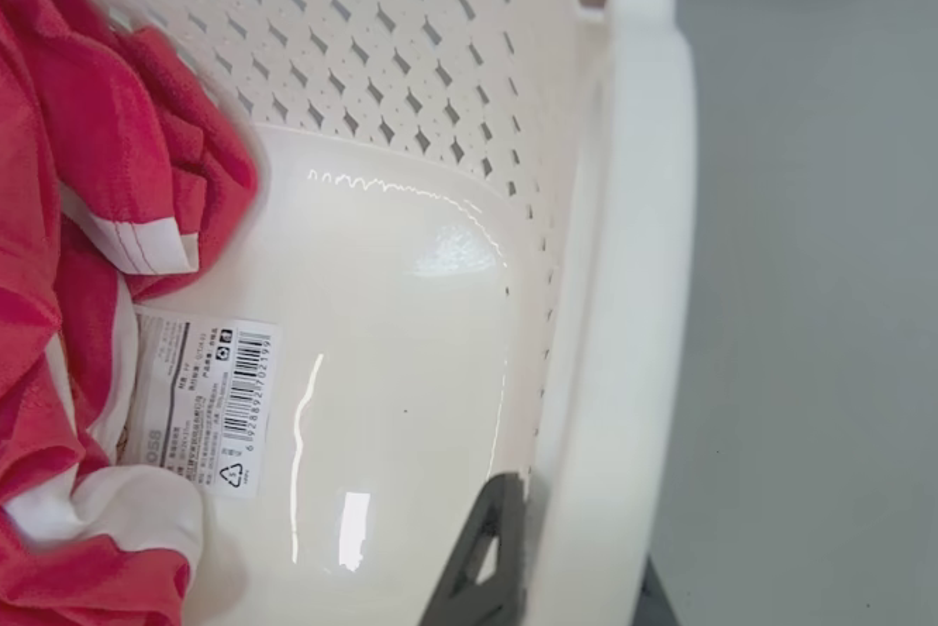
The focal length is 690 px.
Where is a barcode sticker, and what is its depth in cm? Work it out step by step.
Location: (195, 433)
Endpoints: (188, 478), (209, 319)
Apparent size = sqrt((209 - 188)**2 + (478 - 319)**2) = 160 px
Physical size ~ 5.0 cm
Depth = focal length * physical size / apparent size = 690 * 5.0 / 160 = 21.6 cm
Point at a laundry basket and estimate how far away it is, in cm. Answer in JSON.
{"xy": [445, 71], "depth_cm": 16.4}
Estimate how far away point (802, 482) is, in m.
0.213
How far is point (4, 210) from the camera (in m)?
0.156
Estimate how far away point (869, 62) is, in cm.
22.5
